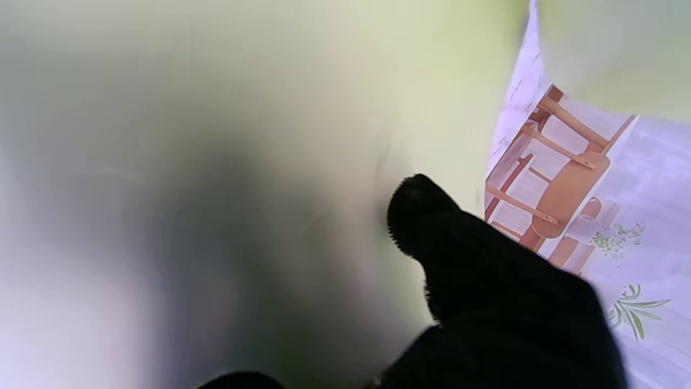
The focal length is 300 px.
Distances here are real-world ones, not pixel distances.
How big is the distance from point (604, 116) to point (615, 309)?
32.2cm

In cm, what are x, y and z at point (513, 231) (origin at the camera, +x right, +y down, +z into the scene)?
(31.9, 6.1, 53.7)

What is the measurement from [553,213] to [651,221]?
133 millimetres

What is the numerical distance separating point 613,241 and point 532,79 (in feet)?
1.084

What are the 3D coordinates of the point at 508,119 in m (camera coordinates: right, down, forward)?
(0.213, -0.098, 0.366)

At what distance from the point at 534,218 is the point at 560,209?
43 millimetres

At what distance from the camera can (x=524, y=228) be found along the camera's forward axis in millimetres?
532

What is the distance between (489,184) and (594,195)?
0.546 ft

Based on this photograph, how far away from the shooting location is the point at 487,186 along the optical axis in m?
0.561

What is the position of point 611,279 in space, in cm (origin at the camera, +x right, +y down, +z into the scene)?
(43.1, 12.8, 45.8)

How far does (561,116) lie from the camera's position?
524mm

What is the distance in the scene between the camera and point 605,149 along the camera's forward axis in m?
0.508

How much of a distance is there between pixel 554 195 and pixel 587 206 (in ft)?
0.167

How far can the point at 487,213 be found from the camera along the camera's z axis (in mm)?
559

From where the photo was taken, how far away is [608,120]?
50.7cm

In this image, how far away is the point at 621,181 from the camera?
19.62 inches

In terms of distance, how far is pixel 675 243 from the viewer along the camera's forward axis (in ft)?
1.441

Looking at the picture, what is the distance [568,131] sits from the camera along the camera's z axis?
0.523m
